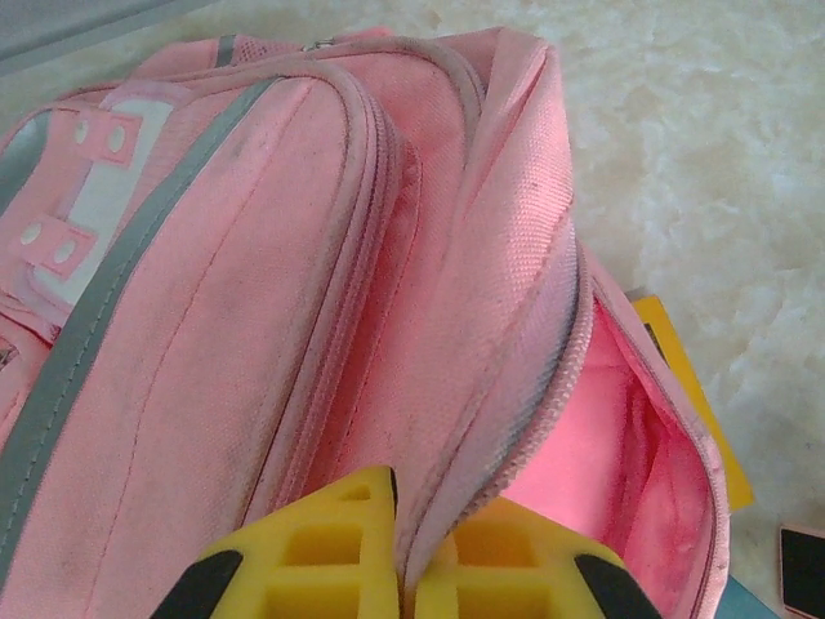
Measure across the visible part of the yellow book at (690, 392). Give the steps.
Real size: about 14.4 cm
Opposite edges: (644, 296), (745, 506)
Apparent size = sqrt((745 - 644)^2 + (506 - 296)^2) = 233 px
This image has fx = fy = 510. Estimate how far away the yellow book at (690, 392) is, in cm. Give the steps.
Distance from the camera = focal length * real size / apparent size = 510 * 14.4 / 233 = 31.5 cm
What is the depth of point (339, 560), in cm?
7.3
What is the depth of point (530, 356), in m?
0.069
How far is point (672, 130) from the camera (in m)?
0.391
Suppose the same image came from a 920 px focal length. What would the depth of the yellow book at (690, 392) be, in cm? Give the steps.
Distance from the camera = focal length * real size / apparent size = 920 * 14.4 / 233 = 56.9 cm
